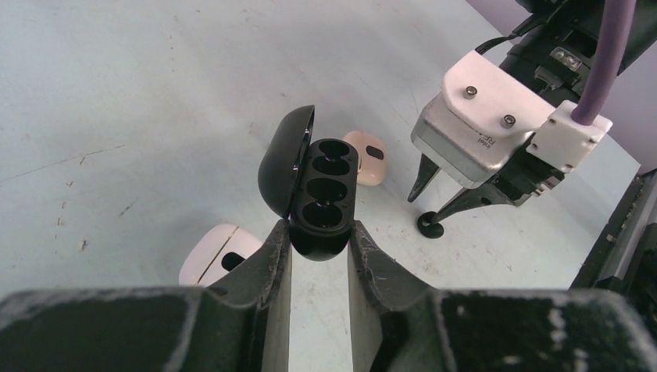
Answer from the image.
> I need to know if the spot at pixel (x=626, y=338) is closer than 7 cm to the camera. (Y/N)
Y.
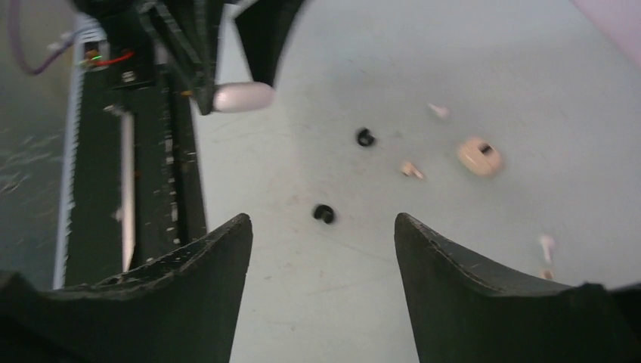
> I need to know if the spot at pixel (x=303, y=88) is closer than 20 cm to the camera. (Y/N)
N.
